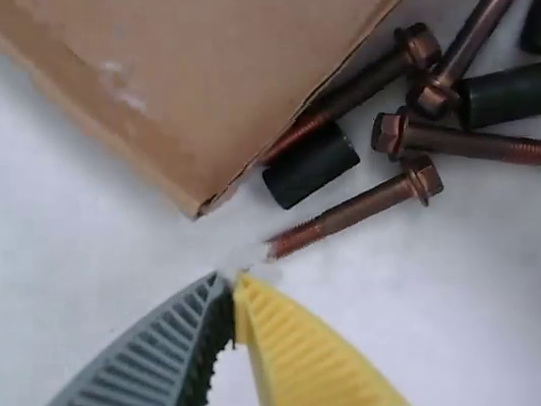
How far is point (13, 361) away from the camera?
0.24 metres

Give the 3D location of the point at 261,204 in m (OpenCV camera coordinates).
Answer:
(-0.004, 0.000, 0.202)

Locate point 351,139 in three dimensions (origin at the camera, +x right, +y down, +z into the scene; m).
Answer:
(0.033, -0.026, 0.191)

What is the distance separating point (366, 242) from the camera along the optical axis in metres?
0.20

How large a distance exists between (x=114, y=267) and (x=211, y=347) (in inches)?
5.02

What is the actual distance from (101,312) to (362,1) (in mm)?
185

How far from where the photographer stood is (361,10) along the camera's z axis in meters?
0.18

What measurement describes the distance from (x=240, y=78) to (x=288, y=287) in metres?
0.09

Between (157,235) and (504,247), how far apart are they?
5.91 inches

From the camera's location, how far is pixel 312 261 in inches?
7.98

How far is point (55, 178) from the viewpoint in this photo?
218mm

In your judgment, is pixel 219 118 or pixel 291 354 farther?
pixel 219 118

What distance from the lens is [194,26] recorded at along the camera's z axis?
195 millimetres

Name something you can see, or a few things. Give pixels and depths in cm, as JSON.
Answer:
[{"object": "loose bolt", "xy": [357, 205], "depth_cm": 18.6}, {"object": "counter", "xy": [38, 243], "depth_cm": 22.6}]

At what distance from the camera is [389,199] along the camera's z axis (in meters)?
0.18

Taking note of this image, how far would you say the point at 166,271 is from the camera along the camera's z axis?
216mm
